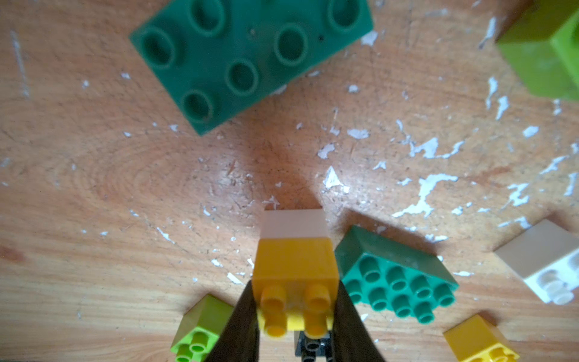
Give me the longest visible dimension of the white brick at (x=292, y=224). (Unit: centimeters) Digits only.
3.1

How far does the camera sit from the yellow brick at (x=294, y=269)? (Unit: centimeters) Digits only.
7.7

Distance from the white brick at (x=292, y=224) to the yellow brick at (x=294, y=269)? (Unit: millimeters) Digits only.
24

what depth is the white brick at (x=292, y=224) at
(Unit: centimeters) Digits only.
9.7

